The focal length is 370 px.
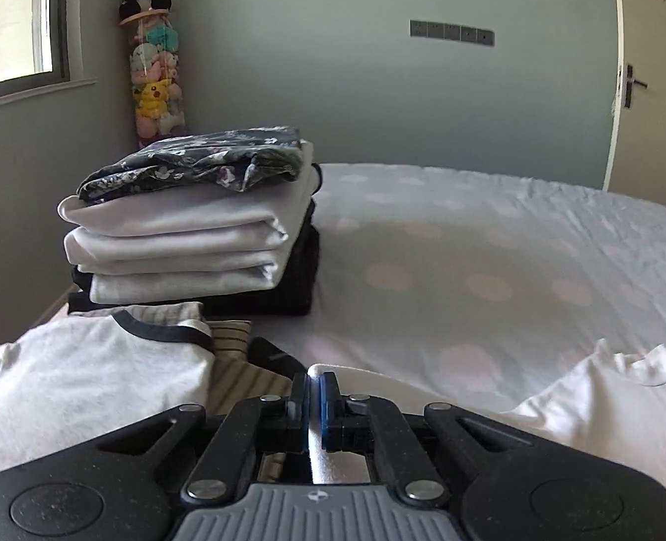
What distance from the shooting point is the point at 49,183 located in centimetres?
113.9

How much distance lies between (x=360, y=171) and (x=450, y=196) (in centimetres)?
28.4

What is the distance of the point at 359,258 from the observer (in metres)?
0.584

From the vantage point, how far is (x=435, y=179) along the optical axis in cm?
98.5

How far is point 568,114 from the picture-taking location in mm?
1581

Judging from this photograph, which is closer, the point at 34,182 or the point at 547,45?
the point at 34,182

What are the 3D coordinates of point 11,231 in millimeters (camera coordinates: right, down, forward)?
(-1153, -166, 954)

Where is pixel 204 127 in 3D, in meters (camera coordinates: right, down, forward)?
(-0.696, -0.800, 1.848)

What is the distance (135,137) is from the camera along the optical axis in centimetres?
169.9

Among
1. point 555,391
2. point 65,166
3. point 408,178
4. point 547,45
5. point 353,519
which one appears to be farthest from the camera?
point 547,45

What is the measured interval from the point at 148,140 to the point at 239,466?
2041 mm

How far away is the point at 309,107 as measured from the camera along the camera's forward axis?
1.766 meters

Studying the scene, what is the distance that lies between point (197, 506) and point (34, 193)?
60.89 inches

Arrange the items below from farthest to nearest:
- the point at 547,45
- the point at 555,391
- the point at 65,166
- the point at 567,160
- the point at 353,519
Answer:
the point at 567,160
the point at 547,45
the point at 65,166
the point at 555,391
the point at 353,519

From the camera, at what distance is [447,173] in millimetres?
1066

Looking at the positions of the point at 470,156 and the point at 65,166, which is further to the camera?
the point at 470,156

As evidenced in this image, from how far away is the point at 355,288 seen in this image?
1.680 feet

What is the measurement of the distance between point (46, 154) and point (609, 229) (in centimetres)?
190.7

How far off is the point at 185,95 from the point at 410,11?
126.7 centimetres

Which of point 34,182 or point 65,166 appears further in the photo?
point 65,166

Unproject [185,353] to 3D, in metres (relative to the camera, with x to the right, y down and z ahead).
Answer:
(-0.102, 0.056, 0.235)

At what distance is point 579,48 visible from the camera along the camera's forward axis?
139.0 centimetres

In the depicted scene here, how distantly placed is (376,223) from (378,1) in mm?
1482
